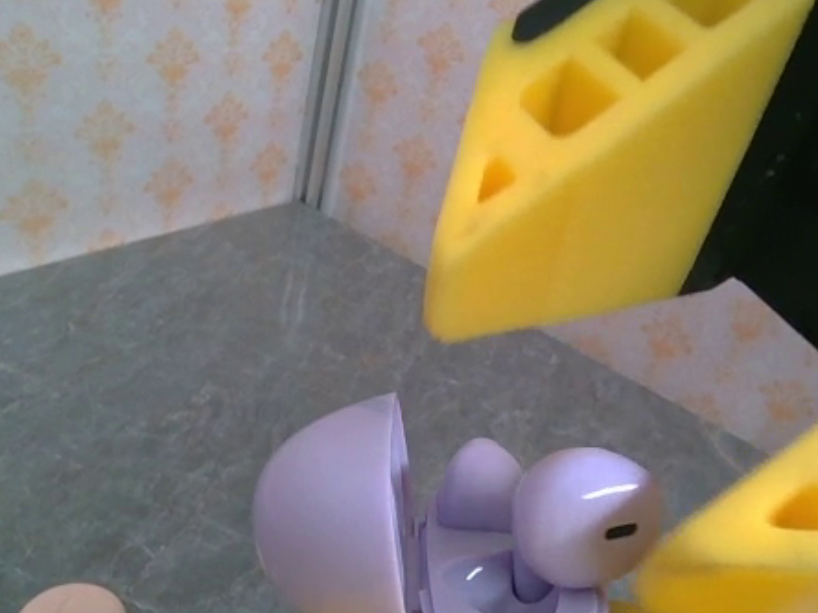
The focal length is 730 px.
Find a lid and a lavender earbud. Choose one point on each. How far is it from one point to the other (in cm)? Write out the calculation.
Lid: at (332, 507), depth: about 7.1 cm
Lavender earbud: at (586, 507), depth: about 7.5 cm
Gap in the image plane: about 2.5 cm
Depth gap = 7.5 - 7.1 = 0.4 cm
Total distance = sqrt(gap in the image plane^2 + depth gap^2) = sqrt(2.5^2 + 0.4^2) = 2.5 cm
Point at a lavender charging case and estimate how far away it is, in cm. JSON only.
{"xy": [382, 577], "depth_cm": 6.8}
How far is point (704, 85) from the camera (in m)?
0.088
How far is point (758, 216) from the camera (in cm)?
13.0
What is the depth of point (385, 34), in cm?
80.7
